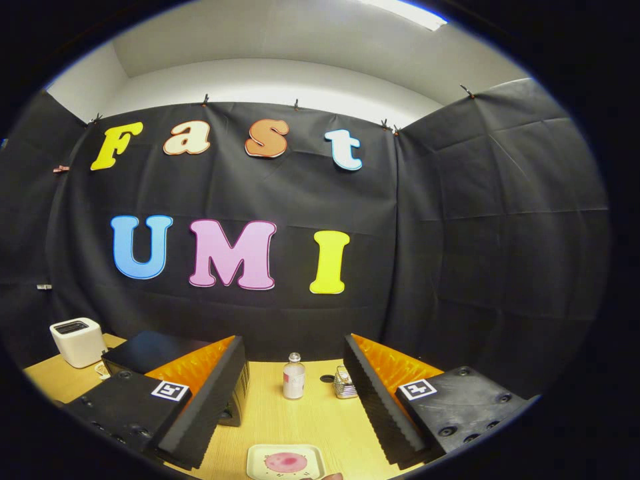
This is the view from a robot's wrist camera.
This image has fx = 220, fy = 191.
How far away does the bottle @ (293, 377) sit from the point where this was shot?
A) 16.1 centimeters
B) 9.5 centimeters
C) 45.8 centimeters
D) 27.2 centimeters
C) 45.8 centimeters
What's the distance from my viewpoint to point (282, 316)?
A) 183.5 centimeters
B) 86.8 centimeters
B) 86.8 centimeters
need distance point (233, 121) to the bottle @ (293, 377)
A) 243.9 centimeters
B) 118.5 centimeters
B) 118.5 centimeters
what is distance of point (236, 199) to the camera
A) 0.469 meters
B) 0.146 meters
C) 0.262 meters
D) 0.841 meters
D) 0.841 meters
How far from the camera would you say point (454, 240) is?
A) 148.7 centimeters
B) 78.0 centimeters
B) 78.0 centimeters
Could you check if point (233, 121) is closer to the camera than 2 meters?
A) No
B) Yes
B) Yes
